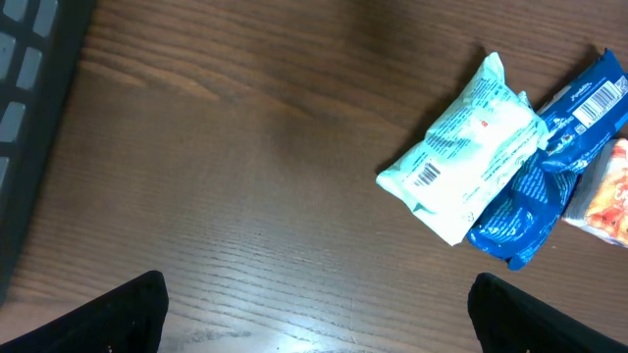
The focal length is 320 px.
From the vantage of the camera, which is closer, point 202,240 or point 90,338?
point 90,338

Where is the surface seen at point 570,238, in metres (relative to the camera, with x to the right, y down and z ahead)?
(0.220, 0.053, 0.273)

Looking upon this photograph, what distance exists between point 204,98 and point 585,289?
362 mm

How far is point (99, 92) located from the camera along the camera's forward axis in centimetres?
25.4

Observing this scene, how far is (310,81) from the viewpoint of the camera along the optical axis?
0.263 meters

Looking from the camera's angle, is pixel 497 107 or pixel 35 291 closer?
pixel 497 107

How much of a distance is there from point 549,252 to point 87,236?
1.263 ft

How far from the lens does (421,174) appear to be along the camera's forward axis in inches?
9.51

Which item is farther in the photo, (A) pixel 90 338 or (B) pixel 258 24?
(B) pixel 258 24

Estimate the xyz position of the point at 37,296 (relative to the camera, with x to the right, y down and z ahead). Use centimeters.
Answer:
(-22.3, 9.5, 25.2)

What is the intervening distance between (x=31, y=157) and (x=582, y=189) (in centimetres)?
41.5

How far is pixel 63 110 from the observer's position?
9.97 inches

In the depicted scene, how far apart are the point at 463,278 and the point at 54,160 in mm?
350

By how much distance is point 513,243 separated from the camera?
0.822 feet

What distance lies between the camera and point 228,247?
10.20 inches

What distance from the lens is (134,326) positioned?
83 millimetres

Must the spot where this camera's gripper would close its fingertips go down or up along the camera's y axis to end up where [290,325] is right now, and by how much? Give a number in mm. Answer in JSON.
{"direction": "down", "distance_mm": 88}

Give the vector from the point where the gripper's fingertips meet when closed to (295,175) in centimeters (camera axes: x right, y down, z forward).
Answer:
(-1.6, -3.5, 16.7)

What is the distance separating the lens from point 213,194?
25.9 centimetres

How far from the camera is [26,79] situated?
0.201 m

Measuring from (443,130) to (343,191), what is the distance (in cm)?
9.0

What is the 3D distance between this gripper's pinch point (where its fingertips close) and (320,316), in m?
0.186

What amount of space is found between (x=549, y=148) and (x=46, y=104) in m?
0.376

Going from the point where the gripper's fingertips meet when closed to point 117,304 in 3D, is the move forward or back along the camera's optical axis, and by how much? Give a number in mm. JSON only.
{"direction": "back", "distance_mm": 19}

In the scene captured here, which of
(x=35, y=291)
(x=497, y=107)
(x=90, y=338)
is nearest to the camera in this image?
(x=90, y=338)

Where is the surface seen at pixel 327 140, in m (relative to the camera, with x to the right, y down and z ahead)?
(0.009, -0.030, 0.263)

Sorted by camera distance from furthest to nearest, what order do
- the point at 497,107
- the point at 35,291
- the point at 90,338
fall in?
the point at 35,291
the point at 497,107
the point at 90,338
